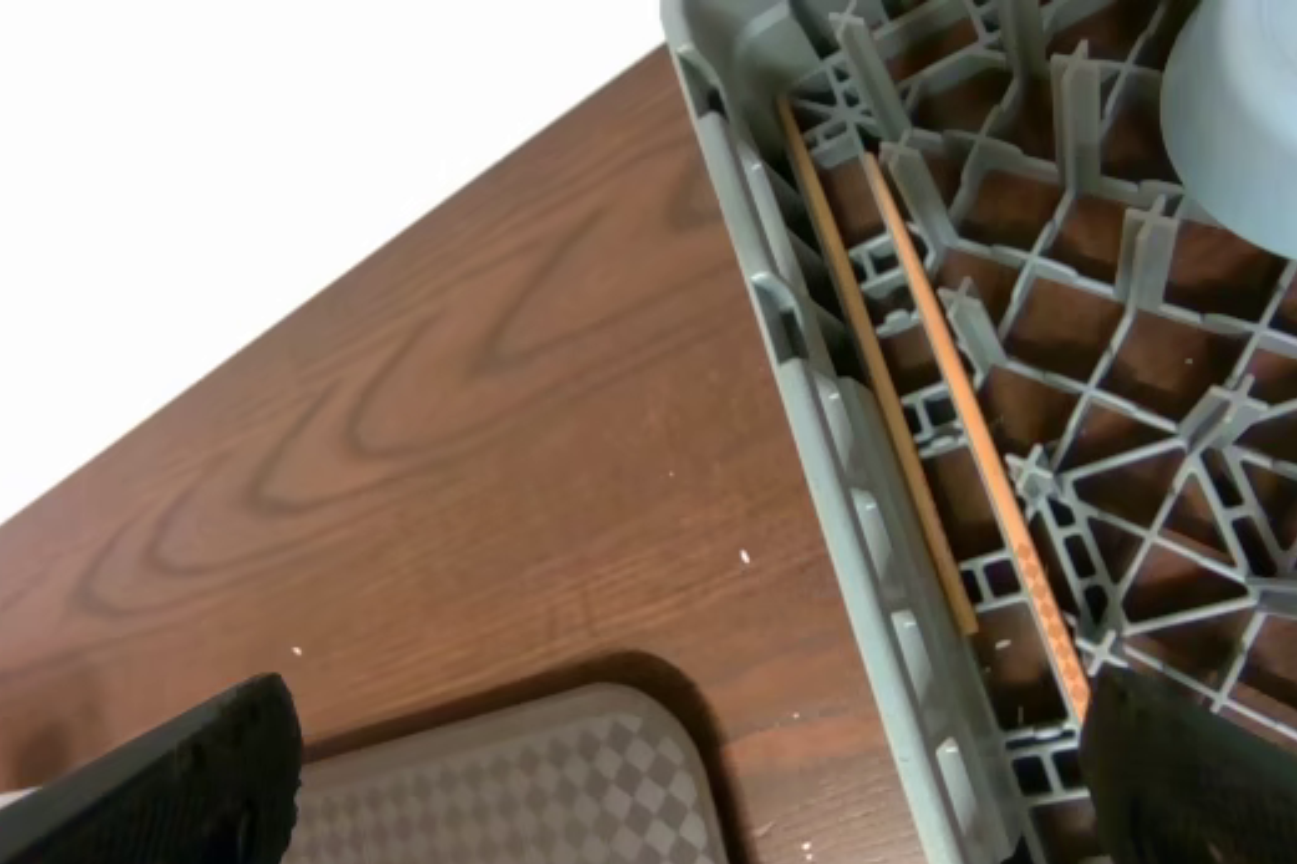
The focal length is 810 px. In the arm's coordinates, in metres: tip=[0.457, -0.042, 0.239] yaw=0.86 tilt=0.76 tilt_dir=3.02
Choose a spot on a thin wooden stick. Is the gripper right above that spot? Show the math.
Thin wooden stick: pixel (987, 459)
Where the gripper would land: (956, 644)
Gap right in the image ≈ 0.010 m
Gap up in the image ≈ 0.064 m
Image right, in the arm's axes = (cos(yaw), sin(yaw)) = (cos(0.86), sin(0.86)) = (0.652, 0.758)
Image up, in the arm's axes = (-sin(yaw), cos(yaw)) = (-0.758, 0.652)
Move = gap right × image right + gap up × image up = 0.010 × (0.652, 0.758) + 0.064 × (-0.758, 0.652) = (-0.042, 0.049) m
Target = tip + move = (0.457, -0.042) + (-0.042, 0.049) = (0.415, 0.007) m
Length of the move = √((-0.042)² + 0.049²) = 0.065 m
Lined up (within 0.02 m)? 0.065 ≥ 0.02, so no
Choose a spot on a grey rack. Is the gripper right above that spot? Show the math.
Grey rack: pixel (1024, 755)
Where the gripper would land: (956, 644)
Gap right in the image ≈ 0.016 m
Gap up in the image ≈ -0.039 m
Image right, in the arm's axes = (cos(yaw), sin(yaw)) = (cos(0.86), sin(0.86)) = (0.652, 0.758)
Image up, in the arm's axes = (-sin(yaw), cos(yaw)) = (-0.758, 0.652)
Move = gap right × image right + gap up × image up = 0.016 × (0.652, 0.758) + (-0.039) × (-0.758, 0.652) = (0.040, -0.013) m
Target = tip + move = (0.457, -0.042) + (0.040, -0.013) = (0.497, -0.055) m
Length of the move = √(0.040² + (-0.013)²) = 0.042 m
Lined up (within 0.02 m)? 0.042 ≥ 0.02, so no
